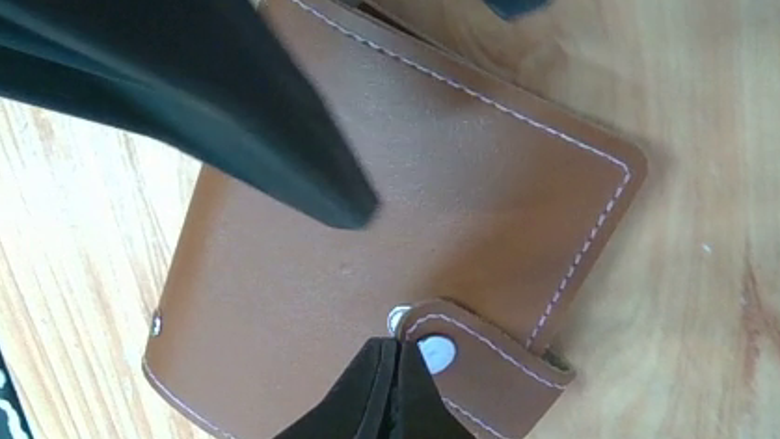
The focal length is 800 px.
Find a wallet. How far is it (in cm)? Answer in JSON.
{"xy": [505, 181], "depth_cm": 14.2}
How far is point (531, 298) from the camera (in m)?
0.15
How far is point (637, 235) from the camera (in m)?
0.15
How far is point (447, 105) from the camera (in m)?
0.14
